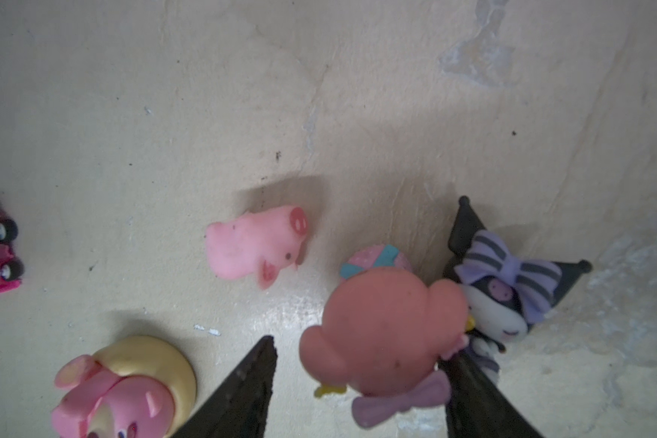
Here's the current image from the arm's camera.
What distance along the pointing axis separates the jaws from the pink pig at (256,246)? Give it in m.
0.024
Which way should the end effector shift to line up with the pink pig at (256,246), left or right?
left
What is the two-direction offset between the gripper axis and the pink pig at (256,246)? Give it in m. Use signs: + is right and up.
[-0.039, 0.029]
